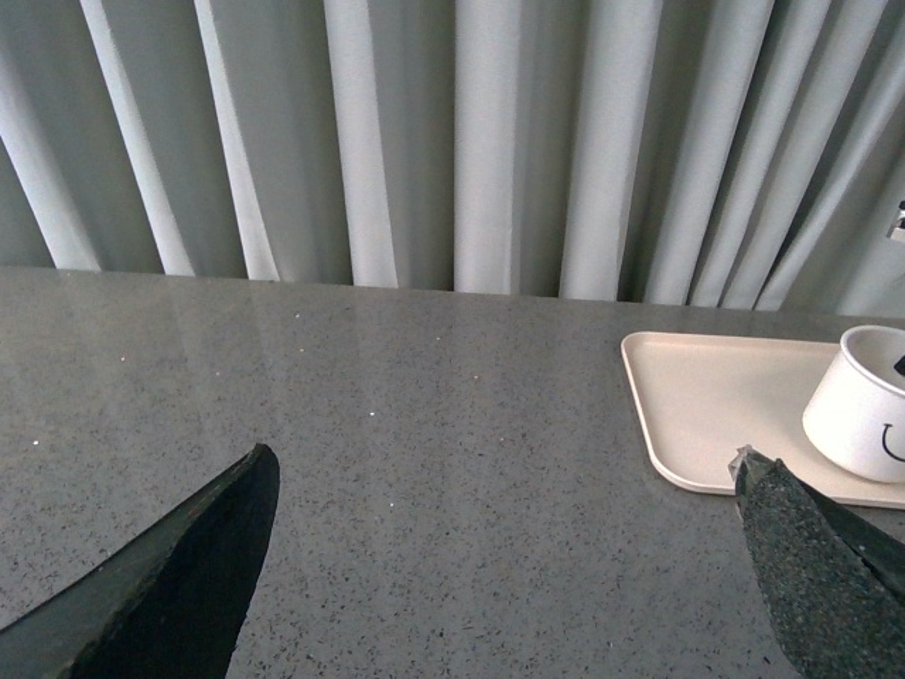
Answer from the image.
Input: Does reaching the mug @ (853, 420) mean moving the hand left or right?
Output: right
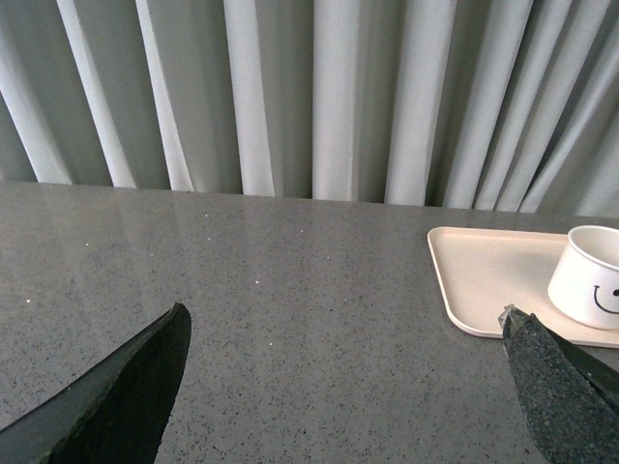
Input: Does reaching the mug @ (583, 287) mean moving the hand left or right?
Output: right
